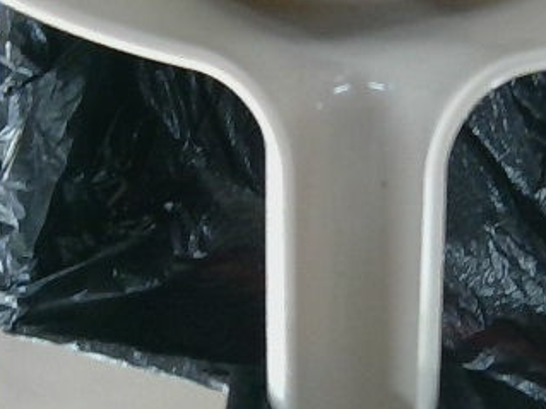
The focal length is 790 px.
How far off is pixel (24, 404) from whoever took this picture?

~43.3 cm.

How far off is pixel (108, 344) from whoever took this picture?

~40.9 cm.

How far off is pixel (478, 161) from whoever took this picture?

~35.5 cm.

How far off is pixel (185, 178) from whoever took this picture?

~38.5 cm.

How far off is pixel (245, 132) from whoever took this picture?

~37.5 cm.

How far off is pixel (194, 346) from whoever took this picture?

~40.2 cm.

